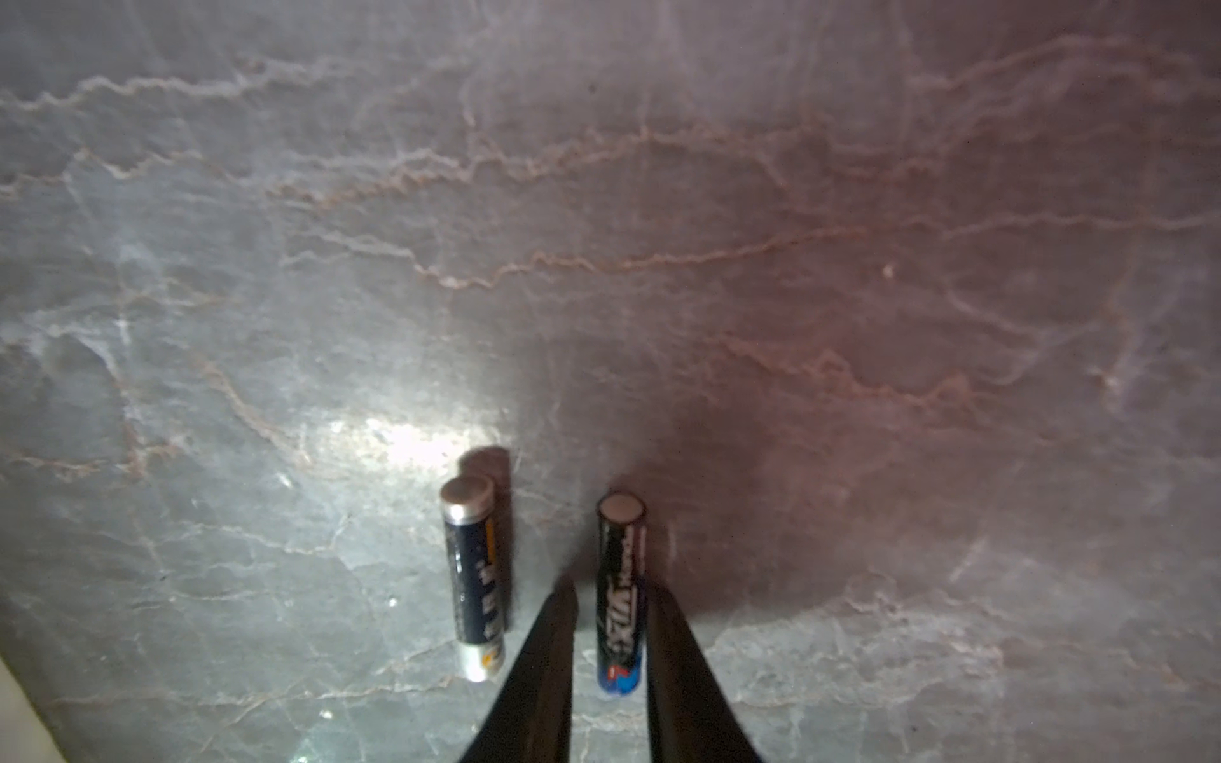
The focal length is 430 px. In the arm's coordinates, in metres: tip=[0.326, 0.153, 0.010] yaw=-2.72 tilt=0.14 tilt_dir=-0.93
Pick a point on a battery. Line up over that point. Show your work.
Battery: at (468, 494)
Going straight down, the gripper lands at: (605, 617)
Gap right in the image ≈ -0.026 m
Gap up in the image ≈ 0.032 m
Image right, in the arm's axes = (cos(yaw), sin(yaw)) = (cos(-2.72), sin(-2.72)) = (-0.912, -0.409)
Image up, in the arm's axes = (-sin(yaw), cos(yaw)) = (0.409, -0.912)
Move = gap right * image right + gap up * image up = -0.026 * (-0.912, -0.409) + 0.032 * (0.409, -0.912) = (0.037, -0.019) m
Goal = tip + move = (0.326, 0.153) + (0.037, -0.019) = (0.363, 0.134) m
Length of the move = sqrt(0.037^2 + (-0.019)^2) = 0.042 m
Lined up before the move (within 0.02 m)? 0.042 >= 0.02, so no
